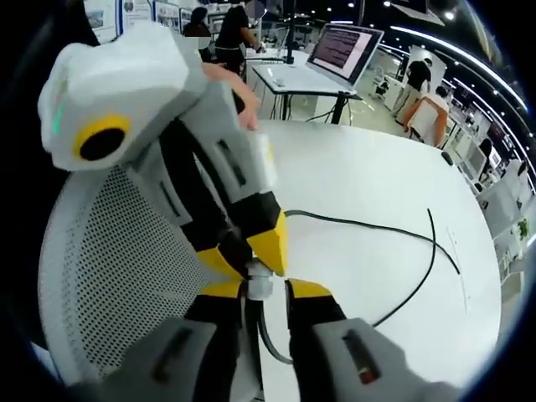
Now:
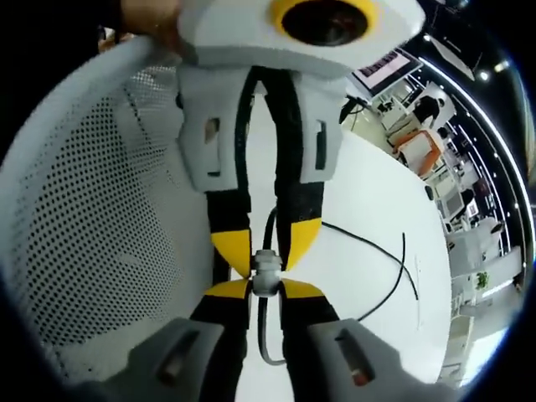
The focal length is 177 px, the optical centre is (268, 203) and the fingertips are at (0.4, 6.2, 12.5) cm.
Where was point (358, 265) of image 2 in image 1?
[384, 253]
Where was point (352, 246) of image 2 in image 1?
[373, 236]
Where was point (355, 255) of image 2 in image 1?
[378, 244]
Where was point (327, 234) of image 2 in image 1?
[345, 229]
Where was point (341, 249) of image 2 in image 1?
[361, 242]
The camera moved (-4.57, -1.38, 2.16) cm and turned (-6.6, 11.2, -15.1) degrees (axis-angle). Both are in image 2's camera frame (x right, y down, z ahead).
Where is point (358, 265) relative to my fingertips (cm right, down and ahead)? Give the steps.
Match in image 1: (384, 253)
Lens distortion: too large to triangulate
Depth by eye ≈ 30.9 cm
Right of the camera ≈ 18.3 cm
Down from the camera ≈ 12.5 cm
Offset = (right, down, depth) - fingertips = (18.3, 12.5, 30.9) - (0.4, 6.2, 12.5) = (17.9, 6.3, 18.4) cm
Between the fingers? no
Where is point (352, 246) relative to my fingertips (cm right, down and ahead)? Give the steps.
Match in image 1: (373, 236)
Lens distortion: too large to triangulate
Depth by eye ≈ 32.3 cm
Right of the camera ≈ 17.0 cm
Down from the camera ≈ 8.8 cm
Offset = (right, down, depth) - fingertips = (17.0, 8.8, 32.3) - (0.4, 6.2, 12.5) = (16.6, 2.6, 19.8) cm
Between the fingers? no
